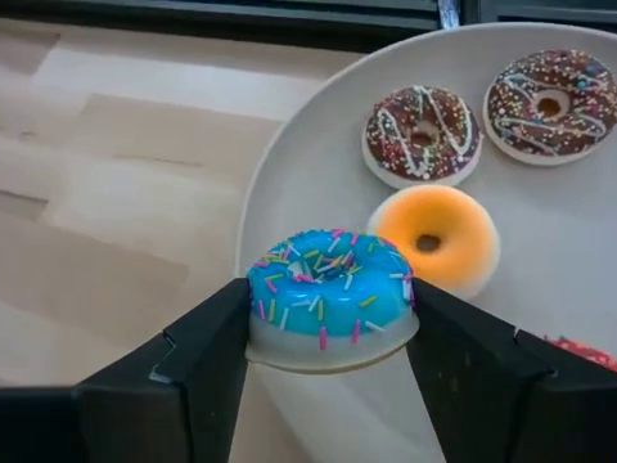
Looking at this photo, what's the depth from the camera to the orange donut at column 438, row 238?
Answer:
16.2 centimetres
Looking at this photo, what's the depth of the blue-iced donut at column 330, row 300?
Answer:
8.7 centimetres
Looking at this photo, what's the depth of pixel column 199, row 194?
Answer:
20.8 centimetres
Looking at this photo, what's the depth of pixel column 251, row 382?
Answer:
16.7 centimetres
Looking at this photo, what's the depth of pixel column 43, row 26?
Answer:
28.8 centimetres
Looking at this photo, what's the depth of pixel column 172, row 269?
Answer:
19.3 centimetres
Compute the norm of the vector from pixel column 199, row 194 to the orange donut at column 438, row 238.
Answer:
11.6 centimetres
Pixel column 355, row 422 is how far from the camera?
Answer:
14.3 centimetres
